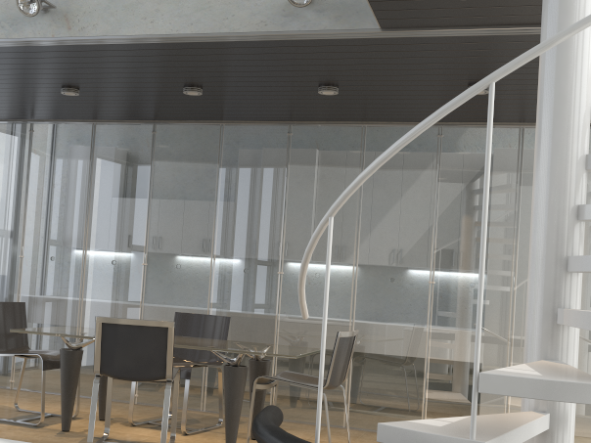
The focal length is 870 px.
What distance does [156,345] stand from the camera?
579 cm

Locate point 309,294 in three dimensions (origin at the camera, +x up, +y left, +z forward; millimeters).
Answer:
(-655, -124, 7756)

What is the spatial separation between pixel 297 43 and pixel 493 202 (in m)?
2.85

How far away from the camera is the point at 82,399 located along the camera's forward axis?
8096 mm

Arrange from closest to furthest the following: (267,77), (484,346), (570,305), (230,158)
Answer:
(570,305) < (267,77) < (484,346) < (230,158)

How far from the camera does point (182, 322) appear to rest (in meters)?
7.42

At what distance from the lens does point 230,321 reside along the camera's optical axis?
7925 mm

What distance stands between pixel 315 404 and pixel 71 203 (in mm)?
3067

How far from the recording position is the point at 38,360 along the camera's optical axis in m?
8.33

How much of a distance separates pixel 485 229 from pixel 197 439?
4422mm

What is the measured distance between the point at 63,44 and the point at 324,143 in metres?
2.92

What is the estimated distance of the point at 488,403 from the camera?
7.35 meters

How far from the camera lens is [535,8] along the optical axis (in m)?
4.52

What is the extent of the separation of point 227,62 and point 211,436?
288cm

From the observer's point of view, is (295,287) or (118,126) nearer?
(295,287)

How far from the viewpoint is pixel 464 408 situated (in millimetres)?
7372

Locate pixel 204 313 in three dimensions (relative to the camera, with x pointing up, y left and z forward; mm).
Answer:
(-855, 850, 8004)

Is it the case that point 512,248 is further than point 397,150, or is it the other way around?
point 512,248

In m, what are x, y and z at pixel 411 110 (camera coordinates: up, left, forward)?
(0.90, -0.93, 7.12)

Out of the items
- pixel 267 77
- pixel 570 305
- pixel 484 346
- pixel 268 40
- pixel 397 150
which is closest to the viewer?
pixel 397 150

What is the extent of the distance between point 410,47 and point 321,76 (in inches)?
38.5

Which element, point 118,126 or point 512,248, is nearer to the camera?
point 512,248

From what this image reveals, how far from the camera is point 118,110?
7.81 metres
